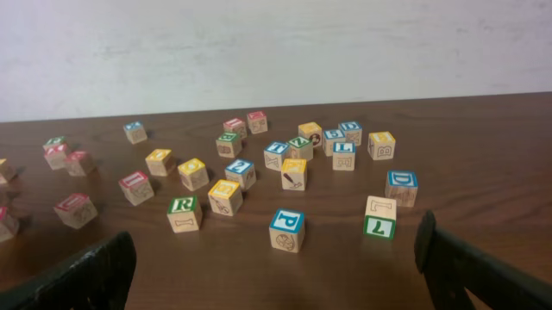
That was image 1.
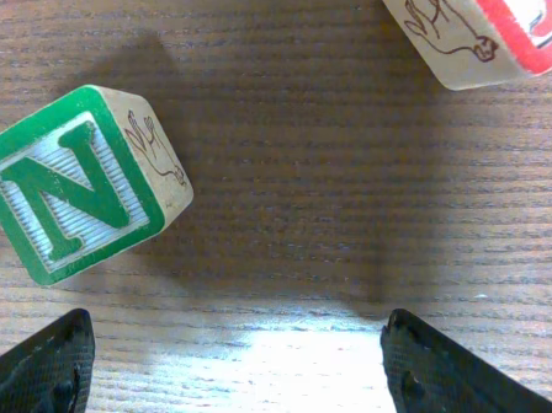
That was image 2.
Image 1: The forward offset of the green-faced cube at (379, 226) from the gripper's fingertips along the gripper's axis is 0.161 metres.
